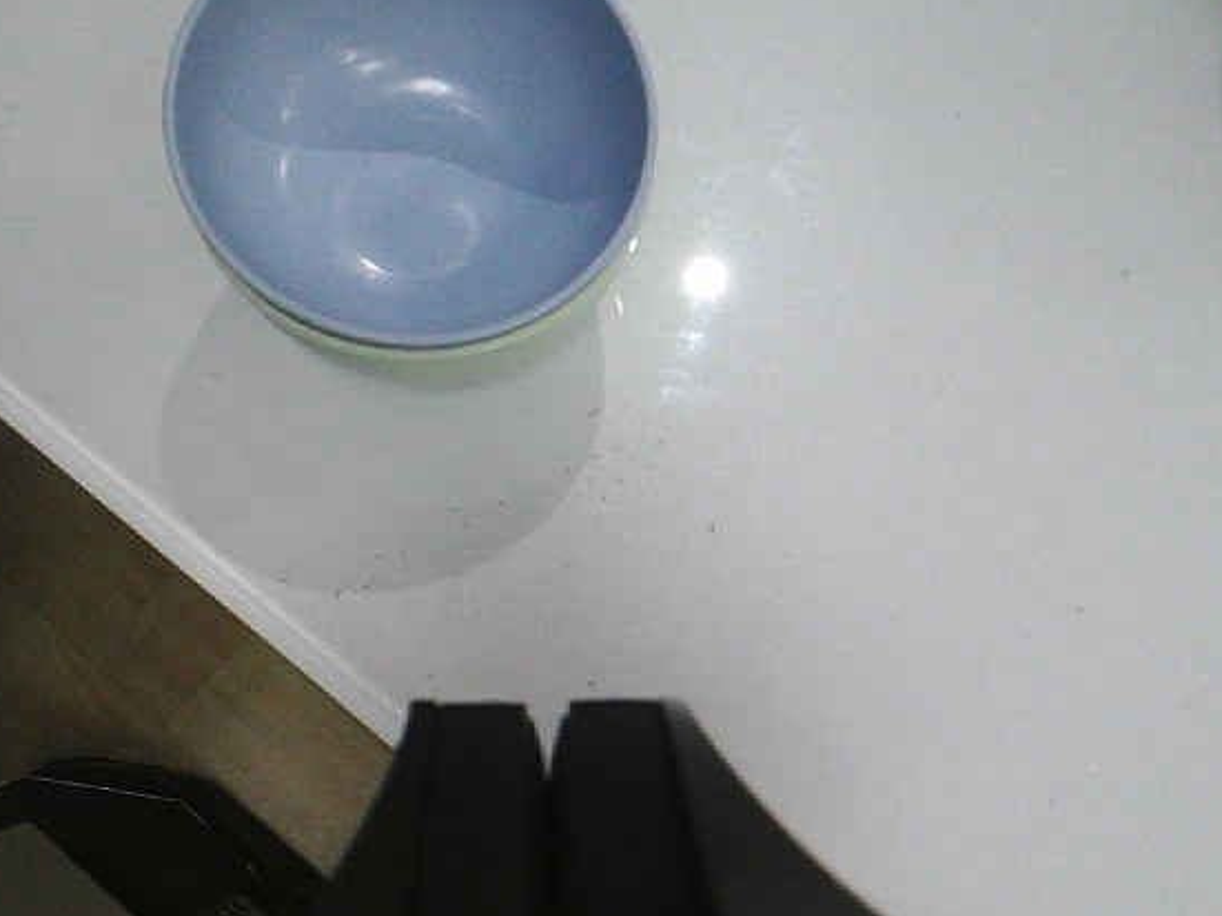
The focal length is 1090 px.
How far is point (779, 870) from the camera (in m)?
0.084
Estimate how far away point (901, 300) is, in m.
0.368
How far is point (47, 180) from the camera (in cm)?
38.1
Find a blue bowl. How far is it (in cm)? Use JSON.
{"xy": [409, 160], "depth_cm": 35.8}
